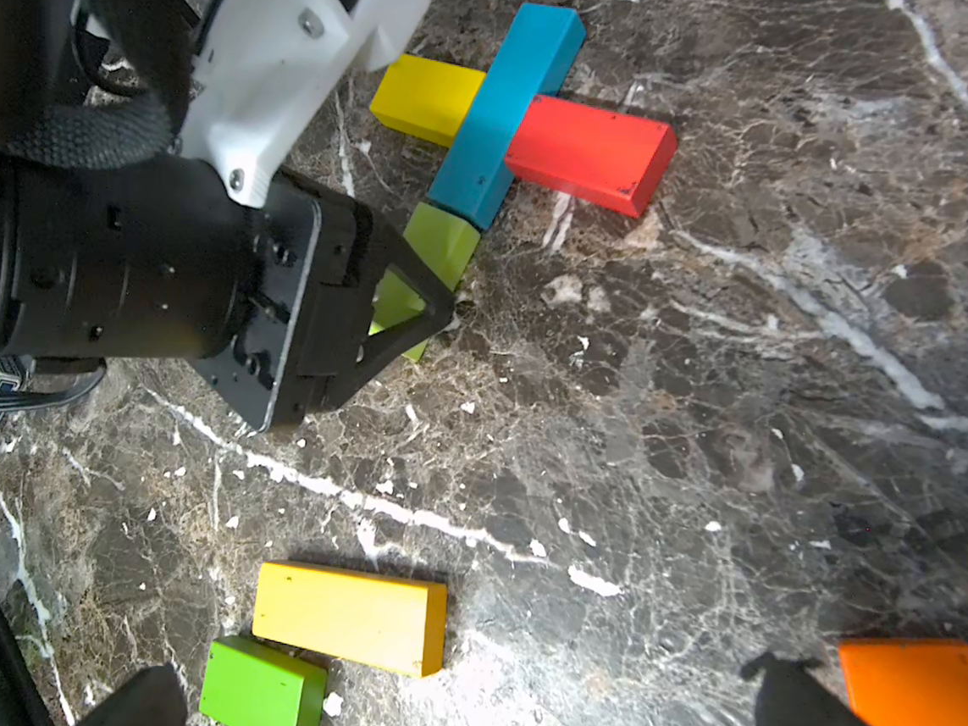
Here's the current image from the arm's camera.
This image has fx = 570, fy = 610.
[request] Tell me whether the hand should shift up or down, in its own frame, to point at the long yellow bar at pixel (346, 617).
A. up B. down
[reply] B
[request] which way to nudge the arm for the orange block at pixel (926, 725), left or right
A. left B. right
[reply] B
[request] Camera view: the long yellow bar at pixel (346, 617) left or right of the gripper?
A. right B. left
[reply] B
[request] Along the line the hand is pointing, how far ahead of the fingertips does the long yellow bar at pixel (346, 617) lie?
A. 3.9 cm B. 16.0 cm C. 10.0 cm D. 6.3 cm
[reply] C
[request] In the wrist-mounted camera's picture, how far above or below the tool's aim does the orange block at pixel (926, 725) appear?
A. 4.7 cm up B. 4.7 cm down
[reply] B
